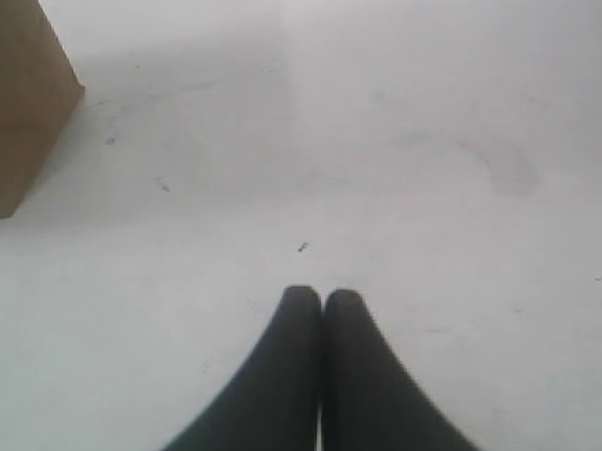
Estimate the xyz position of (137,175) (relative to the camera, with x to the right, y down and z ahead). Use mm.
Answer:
(-102, -32, 429)

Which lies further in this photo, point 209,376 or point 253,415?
point 209,376

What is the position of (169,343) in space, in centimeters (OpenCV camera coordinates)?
(-6.0, 5.4, 32.2)

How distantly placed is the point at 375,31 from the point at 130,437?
365 mm

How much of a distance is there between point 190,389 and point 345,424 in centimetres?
23.1

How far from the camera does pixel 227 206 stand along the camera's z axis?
0.390 metres

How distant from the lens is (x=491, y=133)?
404 millimetres

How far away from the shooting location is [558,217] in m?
0.342

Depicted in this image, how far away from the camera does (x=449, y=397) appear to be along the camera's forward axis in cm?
27.7

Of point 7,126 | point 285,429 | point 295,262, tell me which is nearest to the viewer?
point 285,429

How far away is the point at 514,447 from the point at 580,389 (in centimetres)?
3.7

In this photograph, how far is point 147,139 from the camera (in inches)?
18.10

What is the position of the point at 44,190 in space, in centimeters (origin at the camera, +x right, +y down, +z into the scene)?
(-15.9, -2.2, 43.1)

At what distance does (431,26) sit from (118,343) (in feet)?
1.120

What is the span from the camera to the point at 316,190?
389 millimetres

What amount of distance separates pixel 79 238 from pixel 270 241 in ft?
0.364

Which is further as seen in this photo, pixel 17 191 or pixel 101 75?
pixel 101 75

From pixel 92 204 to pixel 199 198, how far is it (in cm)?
6.7

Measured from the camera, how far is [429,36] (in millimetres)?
510

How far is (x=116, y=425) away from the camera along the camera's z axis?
0.294 metres

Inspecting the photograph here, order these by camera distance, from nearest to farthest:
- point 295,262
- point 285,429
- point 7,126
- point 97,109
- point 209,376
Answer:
point 285,429
point 209,376
point 295,262
point 7,126
point 97,109

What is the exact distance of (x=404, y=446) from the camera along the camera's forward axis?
0.244 feet

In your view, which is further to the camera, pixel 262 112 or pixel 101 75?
pixel 101 75
